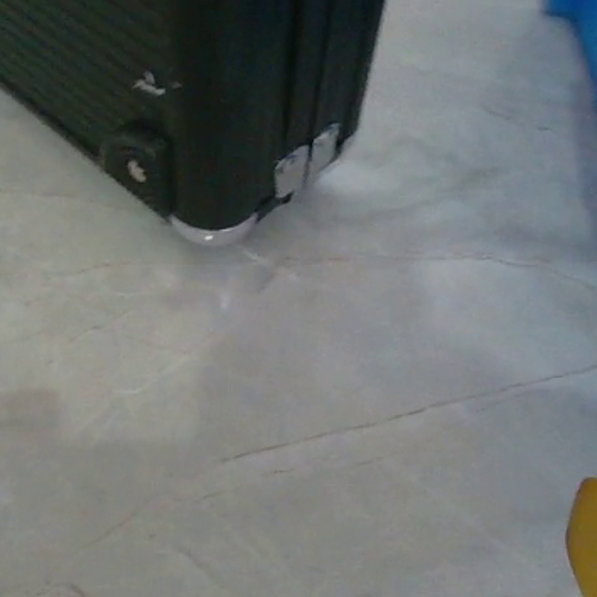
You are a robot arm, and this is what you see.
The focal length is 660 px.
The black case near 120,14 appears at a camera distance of 13.0 centimeters.
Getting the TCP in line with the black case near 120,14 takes 2.2 centimeters to the left and 6.0 centimeters up.
